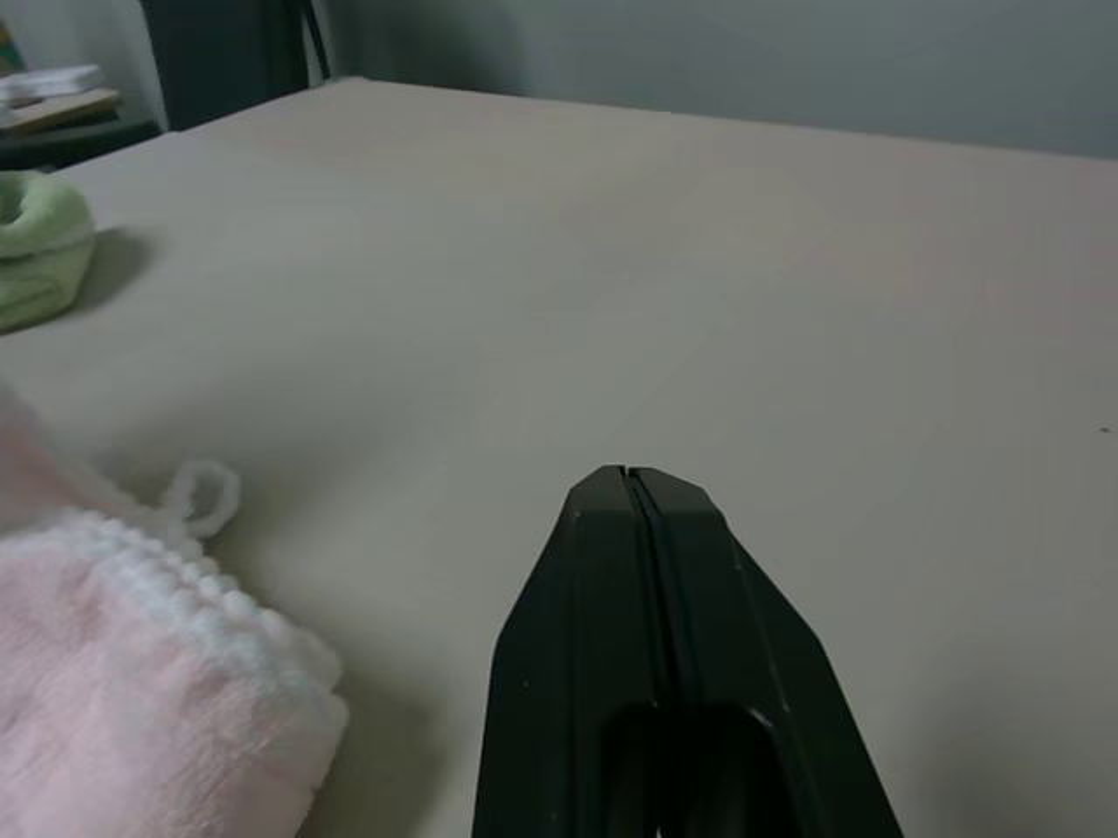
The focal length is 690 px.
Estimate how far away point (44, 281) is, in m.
0.372
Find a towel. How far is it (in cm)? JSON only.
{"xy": [44, 213], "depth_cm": 36.8}
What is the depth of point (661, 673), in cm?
6.0
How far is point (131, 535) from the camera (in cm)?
16.0
